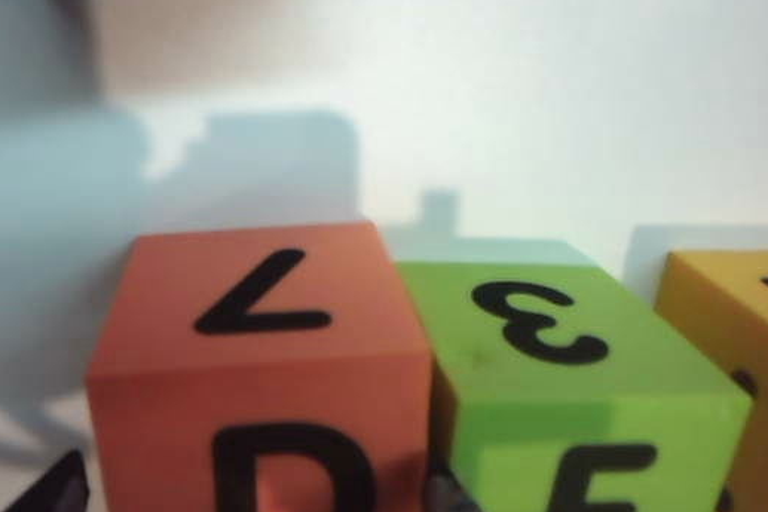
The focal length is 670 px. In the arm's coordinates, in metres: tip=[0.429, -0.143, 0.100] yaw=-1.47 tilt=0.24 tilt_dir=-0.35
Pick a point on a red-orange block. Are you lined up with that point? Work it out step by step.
Red-orange block: at (262, 402)
Spot straight below the gripper: (252, 454)
Offset right in the picture ~ 0.002 m
Offset up in the picture ~ 0.009 m
Picture right, in the arm's axes = (cos(yaw), sin(yaw)) = (cos(-1.47), sin(-1.47)) = (0.101, -0.995)
Picture up, in the arm's axes = (-sin(yaw), cos(yaw)) = (0.995, 0.101)
Move = offset right * picture right + offset up * picture up = 0.002 * (0.101, -0.995) + 0.009 * (0.995, 0.101) = (0.009, -0.001) m
Target = tip + move = (0.429, -0.143) + (0.009, -0.001) = (0.438, -0.144) m
Length of the move = sqrt(0.009**2 + (-0.001)**2) = 0.009 m
Lined up (within 0.02 m)? 0.009 < 0.02, so yes
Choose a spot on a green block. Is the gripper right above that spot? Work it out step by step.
Green block: at (572, 402)
Spot straight below the gripper: (252, 454)
Offset right in the picture ~ 0.051 m
Offset up in the picture ~ 0.005 m
Picture right, in the arm's axes = (cos(yaw), sin(yaw)) = (cos(-1.47), sin(-1.47)) = (0.101, -0.995)
Picture up, in the arm's axes = (-sin(yaw), cos(yaw)) = (0.995, 0.101)
Move = offset right * picture right + offset up * picture up = 0.051 * (0.101, -0.995) + 0.005 * (0.995, 0.101) = (0.010, -0.050) m
Target = tip + move = (0.429, -0.143) + (0.010, -0.050) = (0.439, -0.193) m
Length of the move = sqrt(0.010**2 + (-0.050)**2) = 0.051 m
Lined up (within 0.02 m)? 0.051 >= 0.02, so no
